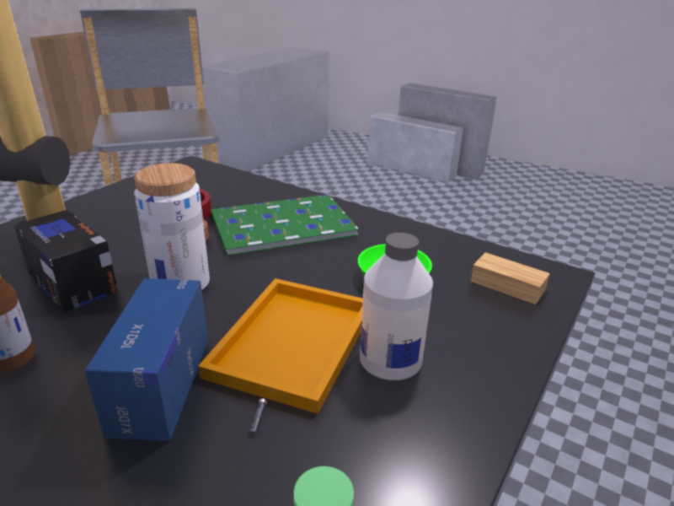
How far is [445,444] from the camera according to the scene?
1.491 feet

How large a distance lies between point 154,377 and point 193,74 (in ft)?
6.56

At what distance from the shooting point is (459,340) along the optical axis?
57.6 cm

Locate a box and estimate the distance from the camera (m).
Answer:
[66,259], 0.580 m

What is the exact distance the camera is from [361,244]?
2.492 feet

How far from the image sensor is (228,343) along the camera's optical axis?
0.54 metres

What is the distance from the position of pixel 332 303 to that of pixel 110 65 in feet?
6.12

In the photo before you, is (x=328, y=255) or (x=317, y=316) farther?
(x=328, y=255)

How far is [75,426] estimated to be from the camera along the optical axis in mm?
461

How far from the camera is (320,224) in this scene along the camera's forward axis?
787 millimetres

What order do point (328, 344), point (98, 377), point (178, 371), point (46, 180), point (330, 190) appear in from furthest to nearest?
point (330, 190) → point (46, 180) → point (328, 344) → point (178, 371) → point (98, 377)

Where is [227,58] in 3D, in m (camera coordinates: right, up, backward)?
(-0.773, 1.376, -3.740)

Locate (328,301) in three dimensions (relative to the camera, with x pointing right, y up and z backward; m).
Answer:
(-0.009, -0.057, -0.623)

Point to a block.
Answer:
[510, 277]

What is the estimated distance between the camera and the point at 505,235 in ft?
7.54

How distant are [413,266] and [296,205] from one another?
400 mm

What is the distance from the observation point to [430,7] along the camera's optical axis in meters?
2.98

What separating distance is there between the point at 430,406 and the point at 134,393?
260 mm
